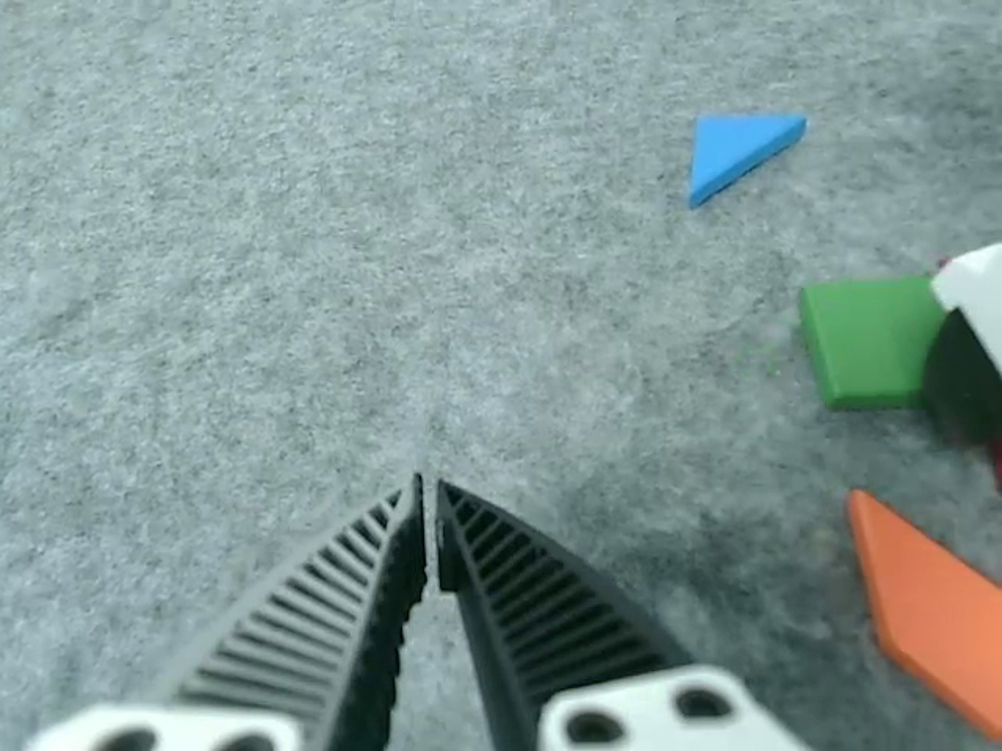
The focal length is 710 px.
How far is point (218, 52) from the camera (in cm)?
33.0
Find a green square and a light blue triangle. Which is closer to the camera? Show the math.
Green square: pixel (871, 332), depth: about 18.4 cm
Light blue triangle: pixel (736, 144), depth: about 22.9 cm
Compare the depths: 18.4 < 22.9
Answer: green square
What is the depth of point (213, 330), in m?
0.241
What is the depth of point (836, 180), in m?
0.227
